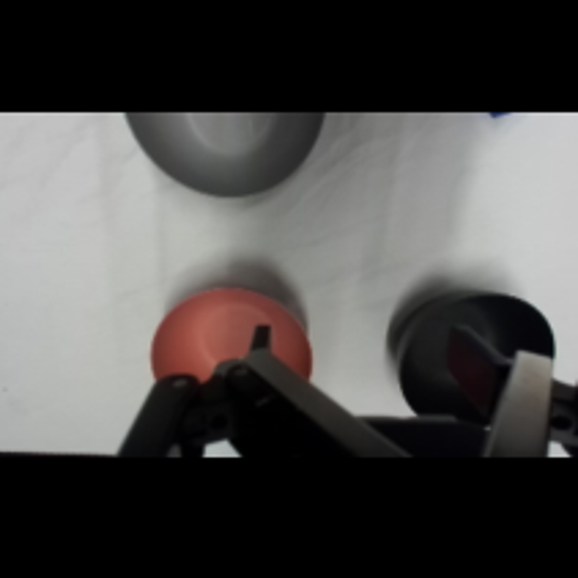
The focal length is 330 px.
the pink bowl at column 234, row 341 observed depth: 41.5 cm
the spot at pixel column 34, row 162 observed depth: 34.8 cm
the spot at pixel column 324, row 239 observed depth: 38.2 cm
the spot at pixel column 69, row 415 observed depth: 44.9 cm
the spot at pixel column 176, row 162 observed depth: 31.3 cm
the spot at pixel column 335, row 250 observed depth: 38.6 cm
